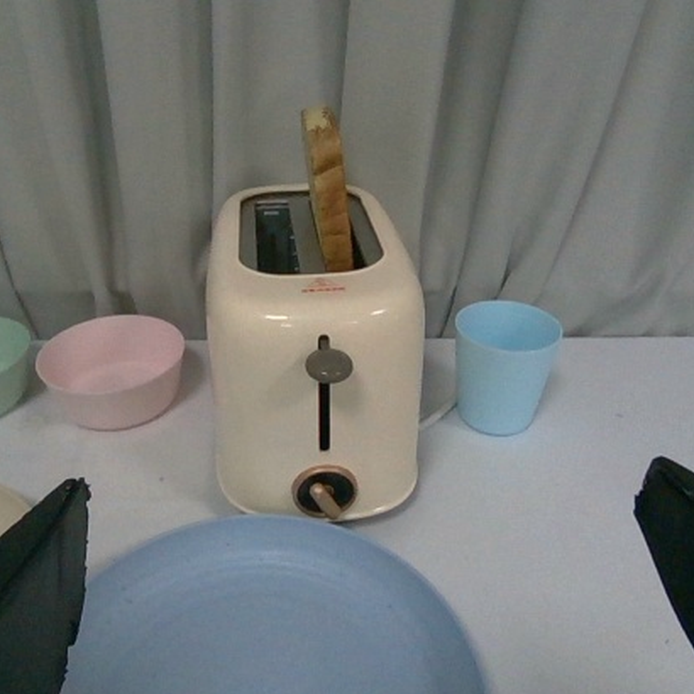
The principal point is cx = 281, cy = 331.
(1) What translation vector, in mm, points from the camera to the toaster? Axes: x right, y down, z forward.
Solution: (19, 9, 352)
